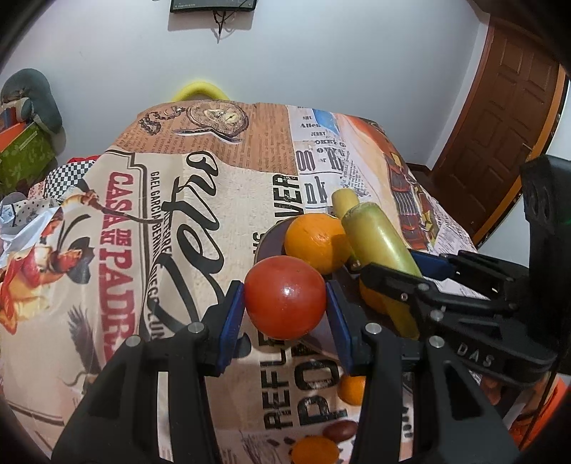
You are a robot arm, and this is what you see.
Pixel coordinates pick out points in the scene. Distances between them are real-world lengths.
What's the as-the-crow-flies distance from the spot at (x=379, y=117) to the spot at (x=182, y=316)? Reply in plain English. Best guess: 166.8 cm.
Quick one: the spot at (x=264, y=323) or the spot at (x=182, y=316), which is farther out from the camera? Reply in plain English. The spot at (x=182, y=316) is deeper.
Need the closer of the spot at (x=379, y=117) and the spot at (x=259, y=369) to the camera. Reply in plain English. the spot at (x=259, y=369)
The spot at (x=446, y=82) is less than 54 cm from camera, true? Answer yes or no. no
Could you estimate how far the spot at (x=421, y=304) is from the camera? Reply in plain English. Around 9.4 cm.
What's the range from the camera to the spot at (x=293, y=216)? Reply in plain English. 29.1 cm, roughly.
